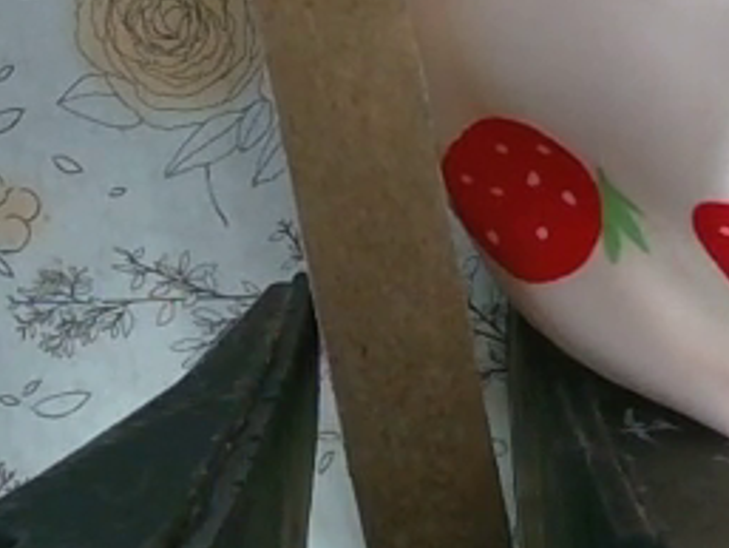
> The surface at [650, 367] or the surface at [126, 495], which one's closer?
the surface at [126, 495]
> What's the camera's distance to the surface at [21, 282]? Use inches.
about 9.8 inches
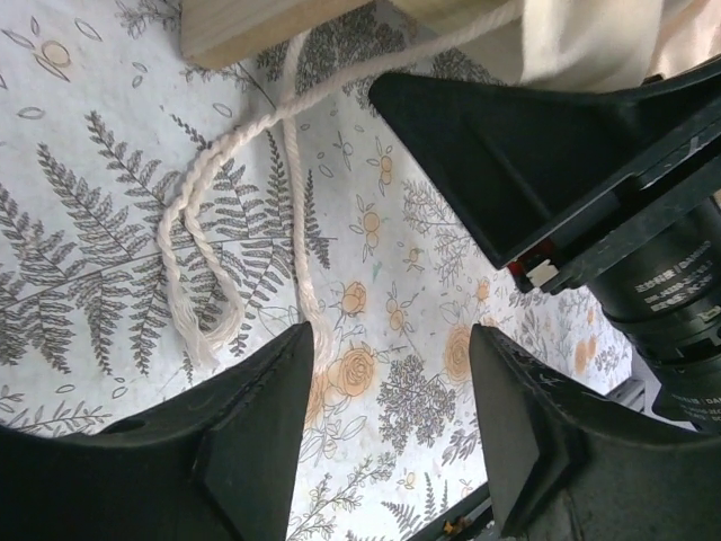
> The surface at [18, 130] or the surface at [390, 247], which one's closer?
the surface at [18, 130]
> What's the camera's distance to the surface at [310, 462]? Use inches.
about 9.5 inches
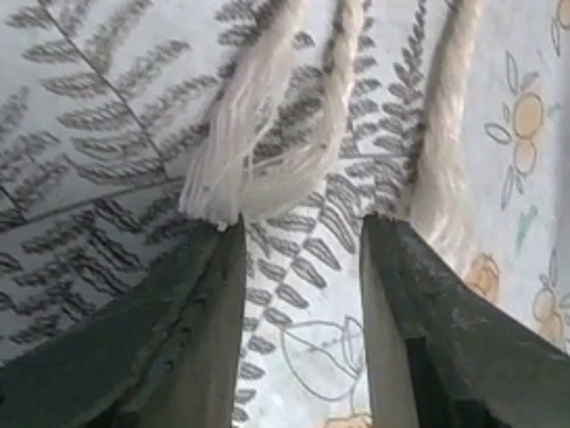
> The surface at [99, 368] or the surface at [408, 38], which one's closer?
the surface at [99, 368]
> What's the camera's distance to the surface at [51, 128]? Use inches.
about 5.1 inches
